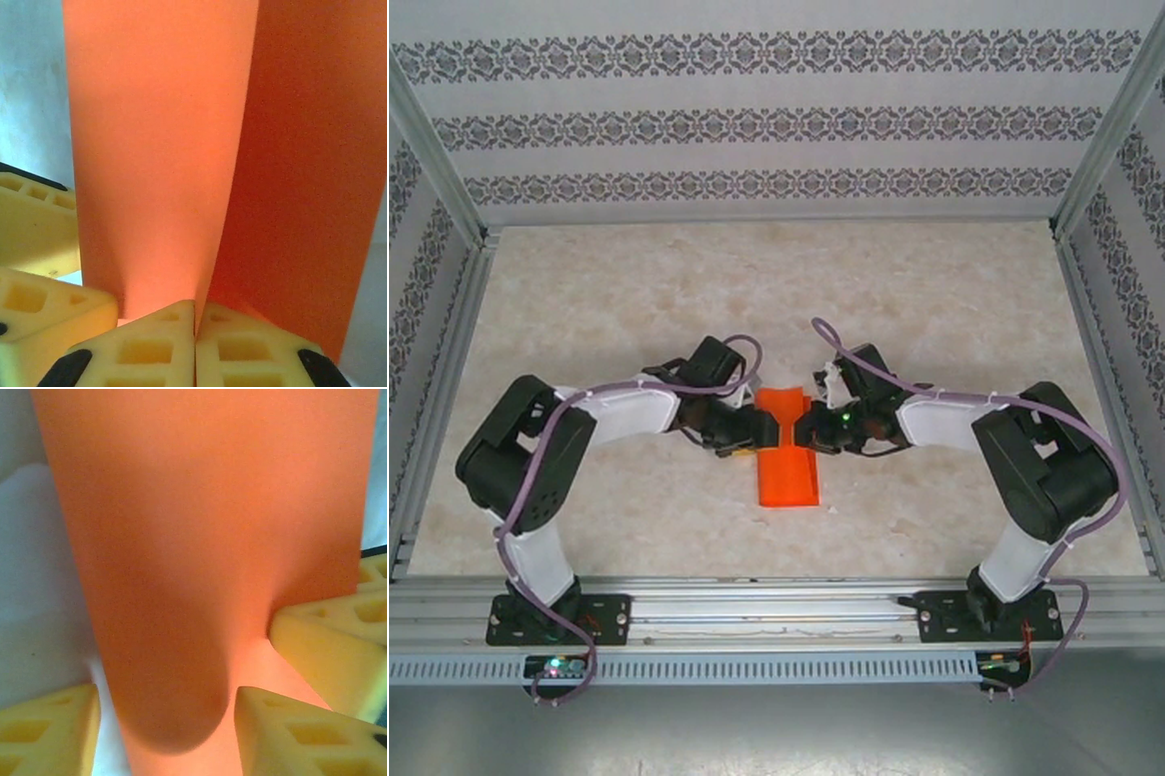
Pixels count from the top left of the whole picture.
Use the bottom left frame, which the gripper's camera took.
Check whether the distance from the camera to the paper at (186, 550) exceeds 20 cm. Yes or no? -> No
Need depth of the spot at pixel (290, 513) from the camera. (Unit: centimeters) Round it. Tell me briefly. -> Roughly 10 cm.
Which of the spot at pixel (60, 446) or the spot at pixel (301, 523) is the shorter distance from the camera? Answer in a sentence. -> The spot at pixel (60, 446) is nearer the lens.
